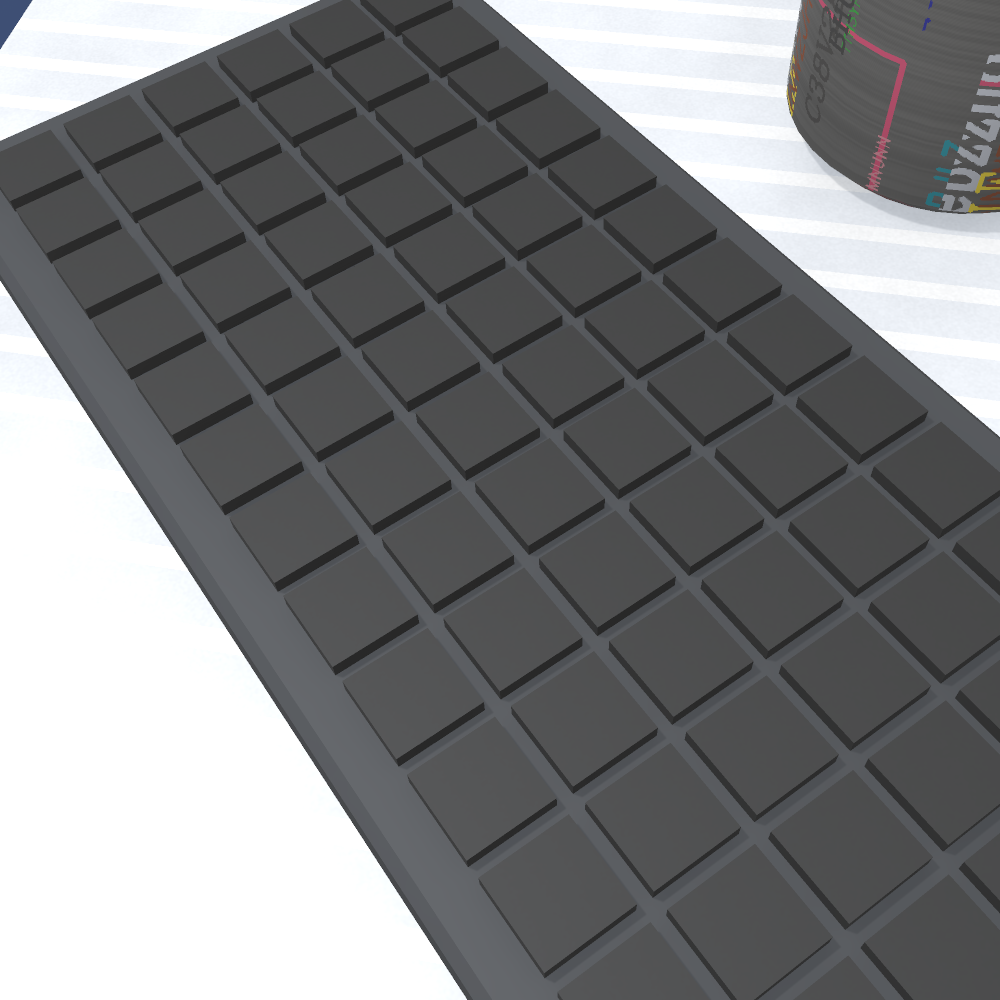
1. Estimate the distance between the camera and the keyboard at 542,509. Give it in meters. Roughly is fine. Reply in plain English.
0.21 m.
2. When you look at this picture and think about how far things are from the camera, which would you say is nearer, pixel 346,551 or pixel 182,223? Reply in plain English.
Pixel 346,551, by the look of it.
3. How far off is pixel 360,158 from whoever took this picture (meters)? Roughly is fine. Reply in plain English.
I'd estimate 0.26 m.
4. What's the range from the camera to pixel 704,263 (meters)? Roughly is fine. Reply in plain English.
0.24 m or so.
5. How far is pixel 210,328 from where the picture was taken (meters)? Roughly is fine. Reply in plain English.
It's 0.24 m away.
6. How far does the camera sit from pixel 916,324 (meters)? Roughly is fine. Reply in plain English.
About 0.25 m.
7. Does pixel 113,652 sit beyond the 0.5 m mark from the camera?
No.
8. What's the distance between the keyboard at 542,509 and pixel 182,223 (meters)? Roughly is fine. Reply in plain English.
~0.10 m
